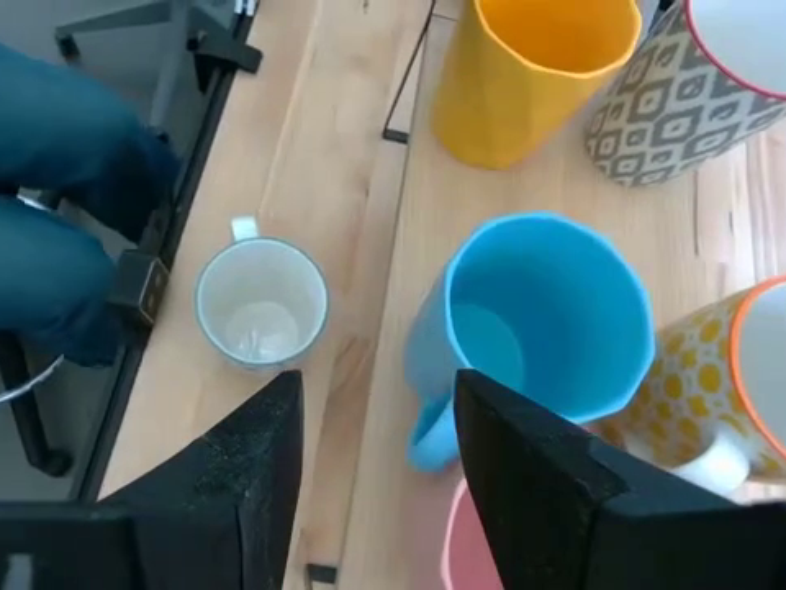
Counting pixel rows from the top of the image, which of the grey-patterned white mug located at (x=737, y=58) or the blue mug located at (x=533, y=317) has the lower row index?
the grey-patterned white mug

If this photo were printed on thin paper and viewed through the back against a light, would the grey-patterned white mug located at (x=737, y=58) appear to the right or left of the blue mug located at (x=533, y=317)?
left

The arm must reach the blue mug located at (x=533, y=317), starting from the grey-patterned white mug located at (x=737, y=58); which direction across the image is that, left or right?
left

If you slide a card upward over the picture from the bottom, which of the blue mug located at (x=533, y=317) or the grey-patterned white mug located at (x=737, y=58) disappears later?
the grey-patterned white mug

